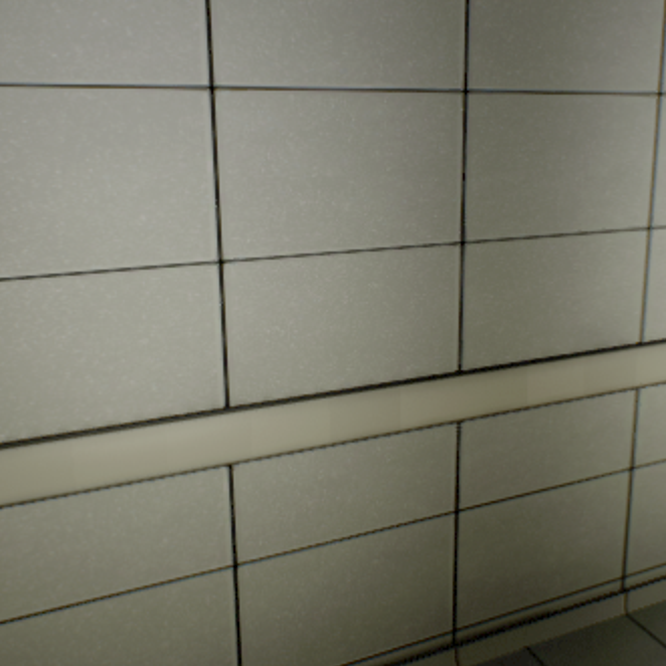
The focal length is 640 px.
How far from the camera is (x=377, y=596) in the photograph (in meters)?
2.37

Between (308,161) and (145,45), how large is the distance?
0.55m

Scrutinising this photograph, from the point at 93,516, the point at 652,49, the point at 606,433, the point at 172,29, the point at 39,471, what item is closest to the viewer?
the point at 172,29

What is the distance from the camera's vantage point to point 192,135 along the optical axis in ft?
5.68

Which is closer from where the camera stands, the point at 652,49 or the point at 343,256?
the point at 343,256

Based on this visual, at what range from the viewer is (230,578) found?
2127 millimetres

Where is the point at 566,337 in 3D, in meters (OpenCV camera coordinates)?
(0.86, 0.00, 2.40)

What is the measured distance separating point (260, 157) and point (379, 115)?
0.40 metres

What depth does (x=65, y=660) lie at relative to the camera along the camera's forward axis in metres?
1.99

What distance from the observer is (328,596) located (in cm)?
229

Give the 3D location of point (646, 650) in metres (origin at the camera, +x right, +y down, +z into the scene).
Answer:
(1.21, 1.22, 2.65)

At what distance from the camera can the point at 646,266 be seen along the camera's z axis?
246 cm

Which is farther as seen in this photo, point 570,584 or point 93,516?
point 570,584

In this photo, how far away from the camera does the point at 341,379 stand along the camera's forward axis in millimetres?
2095

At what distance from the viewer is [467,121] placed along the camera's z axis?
2.03 m

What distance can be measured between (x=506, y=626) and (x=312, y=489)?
1076 millimetres

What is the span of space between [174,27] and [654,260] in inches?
75.7

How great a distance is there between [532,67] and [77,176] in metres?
1.47

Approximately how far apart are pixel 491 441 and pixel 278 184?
123 centimetres

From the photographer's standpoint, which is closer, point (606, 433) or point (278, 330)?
point (278, 330)

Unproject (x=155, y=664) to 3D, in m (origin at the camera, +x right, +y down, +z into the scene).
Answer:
(-0.56, 1.03, 2.11)

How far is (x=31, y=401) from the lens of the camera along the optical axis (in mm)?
1759

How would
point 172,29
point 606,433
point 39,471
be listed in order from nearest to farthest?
point 172,29 < point 39,471 < point 606,433
